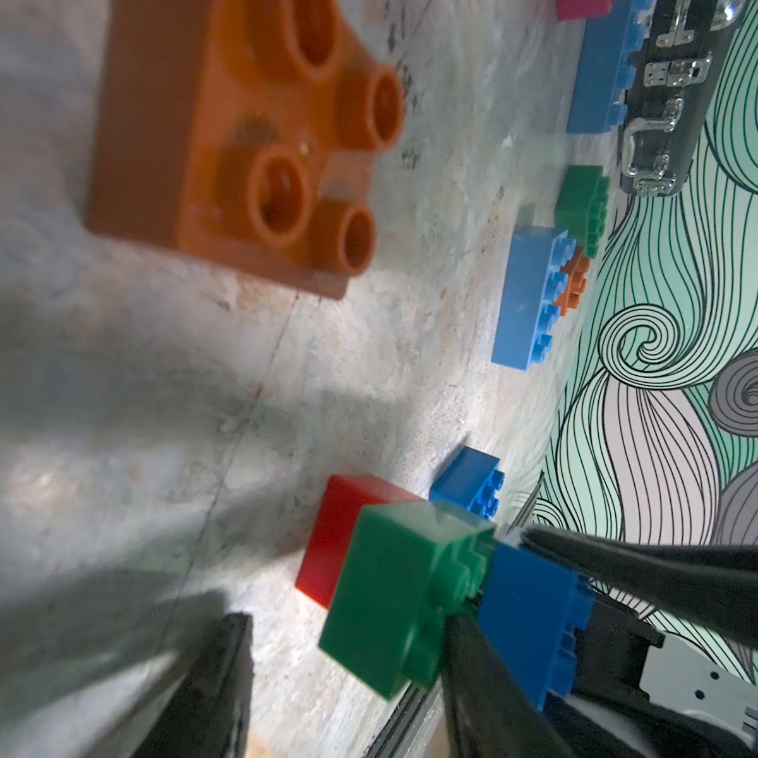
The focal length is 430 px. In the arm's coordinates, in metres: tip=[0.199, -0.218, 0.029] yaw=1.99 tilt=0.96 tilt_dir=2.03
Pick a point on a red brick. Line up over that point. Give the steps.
Red brick: pixel (337, 531)
Going straight down, the gripper lands at: (344, 627)
Error right in the image ≈ 0.020 m
Error up in the image ≈ 0.002 m
Image right, in the arm's axes = (cos(yaw), sin(yaw)) = (cos(1.99), sin(1.99)) = (-0.407, 0.913)
Image up, in the arm's axes = (-sin(yaw), cos(yaw)) = (-0.913, -0.407)
Move = error right × image right + error up × image up = 0.020 × (-0.407, 0.913) + 0.002 × (-0.913, -0.407) = (-0.010, 0.017) m
Target = tip + move = (0.199, -0.218) + (-0.010, 0.017) = (0.189, -0.201) m
Length of the move = √((-0.010)² + 0.017²) = 0.01972 m
Lined up to begin with (within 0.02 m)? 0.01972 < 0.02, so yes
